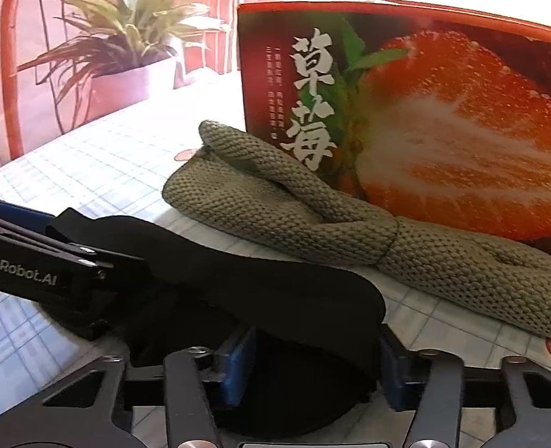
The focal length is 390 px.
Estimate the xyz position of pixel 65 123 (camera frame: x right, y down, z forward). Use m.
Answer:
(-0.294, -0.140, 0.480)

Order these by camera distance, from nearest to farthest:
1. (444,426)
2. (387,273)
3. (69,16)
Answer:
1. (444,426)
2. (387,273)
3. (69,16)

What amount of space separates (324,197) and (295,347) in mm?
99

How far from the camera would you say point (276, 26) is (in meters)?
0.219

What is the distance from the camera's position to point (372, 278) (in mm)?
201

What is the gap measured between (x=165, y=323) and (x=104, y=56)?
0.467 meters

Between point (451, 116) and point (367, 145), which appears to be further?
point (367, 145)

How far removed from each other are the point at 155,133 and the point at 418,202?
29.9 cm

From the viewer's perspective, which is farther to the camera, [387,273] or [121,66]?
[121,66]

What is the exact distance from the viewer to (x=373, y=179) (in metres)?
0.231

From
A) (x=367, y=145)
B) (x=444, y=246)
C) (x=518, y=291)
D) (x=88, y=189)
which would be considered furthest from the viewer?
(x=88, y=189)

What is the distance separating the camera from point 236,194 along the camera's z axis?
238 mm

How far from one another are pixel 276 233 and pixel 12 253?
137 mm

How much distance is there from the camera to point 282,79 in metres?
0.236

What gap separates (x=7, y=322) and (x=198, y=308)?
13.3cm

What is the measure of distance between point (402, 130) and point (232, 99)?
1.092 ft

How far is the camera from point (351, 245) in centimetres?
19.6

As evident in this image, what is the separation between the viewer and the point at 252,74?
9.81 inches

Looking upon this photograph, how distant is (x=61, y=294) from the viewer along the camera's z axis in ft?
0.434

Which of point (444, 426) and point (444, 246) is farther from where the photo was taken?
point (444, 246)

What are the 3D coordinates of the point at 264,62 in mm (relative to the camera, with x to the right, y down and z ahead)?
(-9, -103, 238)

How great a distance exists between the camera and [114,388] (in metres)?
0.074

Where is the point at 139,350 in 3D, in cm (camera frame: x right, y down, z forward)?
(-6.1, 5.5, 16.1)
